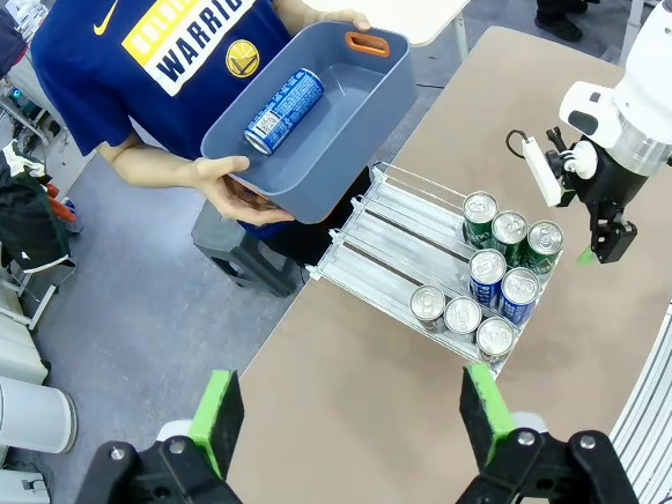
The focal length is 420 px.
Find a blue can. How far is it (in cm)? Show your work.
Pixel: (289, 105)
Edge pixels: (271, 99), (298, 122)
Apparent span = sqrt((298 - 271)^2 + (122 - 99)^2) = 35 px
Actual span ≈ 5.0 cm
Distance = focal length * actual span / apparent span = 420 * 5.0 / 35 = 60.0 cm
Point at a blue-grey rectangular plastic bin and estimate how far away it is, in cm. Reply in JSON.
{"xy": [364, 68], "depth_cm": 60.5}
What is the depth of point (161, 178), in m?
0.589
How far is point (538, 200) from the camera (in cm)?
70.1
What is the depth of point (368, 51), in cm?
56.9
